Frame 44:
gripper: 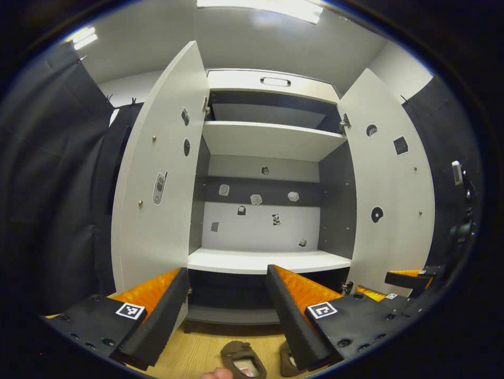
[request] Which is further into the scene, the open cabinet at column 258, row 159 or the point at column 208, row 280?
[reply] The open cabinet at column 258, row 159
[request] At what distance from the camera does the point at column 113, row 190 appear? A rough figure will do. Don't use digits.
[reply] Seventy-three centimetres
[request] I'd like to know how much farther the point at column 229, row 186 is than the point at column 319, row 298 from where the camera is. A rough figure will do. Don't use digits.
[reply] Sixty-four centimetres
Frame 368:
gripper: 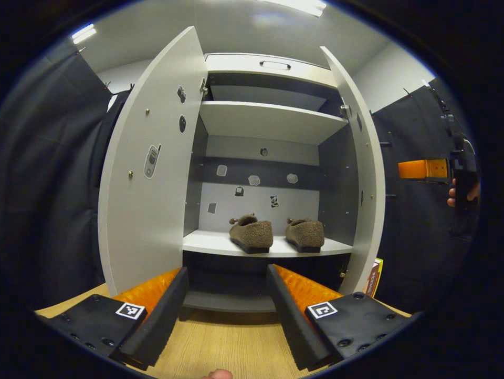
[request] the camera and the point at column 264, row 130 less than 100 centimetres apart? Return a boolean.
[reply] True
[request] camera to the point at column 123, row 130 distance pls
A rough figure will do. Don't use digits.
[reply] Thirteen centimetres
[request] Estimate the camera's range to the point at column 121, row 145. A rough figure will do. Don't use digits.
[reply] Thirteen centimetres
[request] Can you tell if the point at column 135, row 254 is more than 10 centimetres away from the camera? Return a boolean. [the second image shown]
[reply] True
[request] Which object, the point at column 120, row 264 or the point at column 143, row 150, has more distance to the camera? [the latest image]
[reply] The point at column 143, row 150
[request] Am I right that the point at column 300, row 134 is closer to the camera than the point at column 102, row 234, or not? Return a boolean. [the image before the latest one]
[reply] True
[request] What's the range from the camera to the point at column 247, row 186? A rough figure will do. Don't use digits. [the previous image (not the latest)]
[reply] Seventy-four centimetres
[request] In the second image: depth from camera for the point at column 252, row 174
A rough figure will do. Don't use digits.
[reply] Seventy-two centimetres
